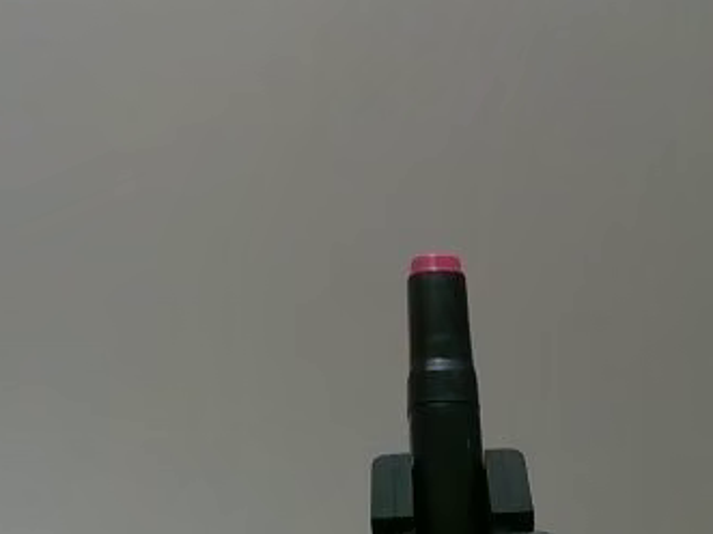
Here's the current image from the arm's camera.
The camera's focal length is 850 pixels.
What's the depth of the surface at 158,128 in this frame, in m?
0.427 m.

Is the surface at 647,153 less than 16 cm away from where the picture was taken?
No.

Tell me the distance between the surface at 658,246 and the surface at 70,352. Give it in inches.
12.0 in.

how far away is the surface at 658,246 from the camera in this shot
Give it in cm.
35.4 cm.

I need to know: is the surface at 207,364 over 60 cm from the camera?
No.

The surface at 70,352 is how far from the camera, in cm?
46.3 cm.

